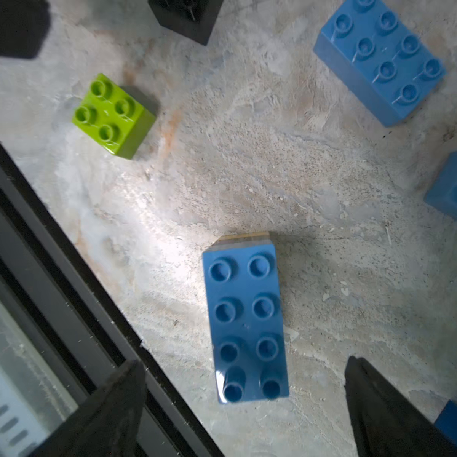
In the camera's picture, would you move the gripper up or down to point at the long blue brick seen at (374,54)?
up
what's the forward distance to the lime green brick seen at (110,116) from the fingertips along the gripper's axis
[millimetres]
91
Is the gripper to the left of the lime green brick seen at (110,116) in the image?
No.
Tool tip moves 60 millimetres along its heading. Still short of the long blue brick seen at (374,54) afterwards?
Yes.
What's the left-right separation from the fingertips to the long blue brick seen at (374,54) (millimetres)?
right 69
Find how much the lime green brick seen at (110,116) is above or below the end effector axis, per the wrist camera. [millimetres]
up 75
